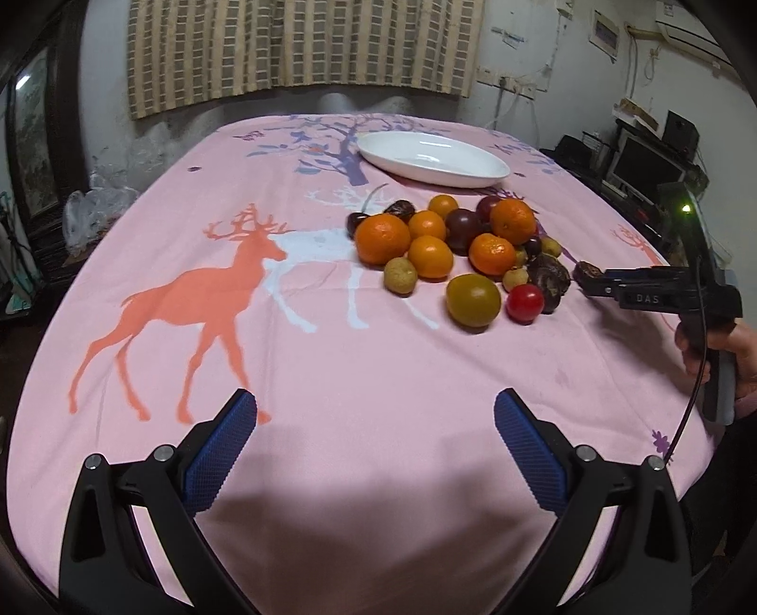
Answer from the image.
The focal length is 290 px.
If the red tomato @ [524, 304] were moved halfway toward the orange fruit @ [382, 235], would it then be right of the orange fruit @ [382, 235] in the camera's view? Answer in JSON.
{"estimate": "yes"}
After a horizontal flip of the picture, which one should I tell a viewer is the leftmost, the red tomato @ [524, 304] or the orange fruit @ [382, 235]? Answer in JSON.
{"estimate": "the red tomato"}
